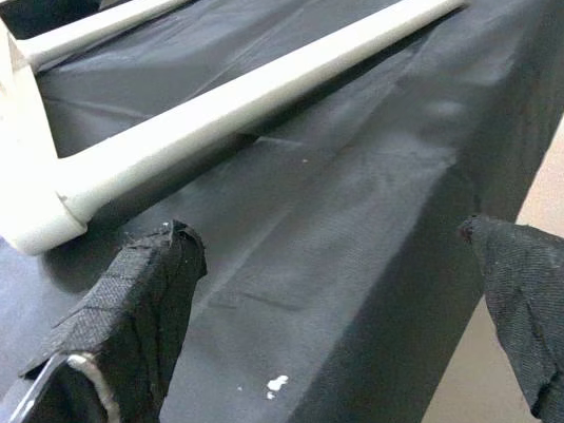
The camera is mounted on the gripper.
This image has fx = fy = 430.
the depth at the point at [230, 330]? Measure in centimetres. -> 21.9 centimetres
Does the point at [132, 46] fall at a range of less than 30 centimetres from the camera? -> no
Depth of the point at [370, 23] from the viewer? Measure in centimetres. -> 35.4 centimetres
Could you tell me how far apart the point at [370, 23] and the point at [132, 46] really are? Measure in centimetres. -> 40.5 centimetres
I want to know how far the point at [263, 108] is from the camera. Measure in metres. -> 0.323 metres
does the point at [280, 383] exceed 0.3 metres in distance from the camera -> no
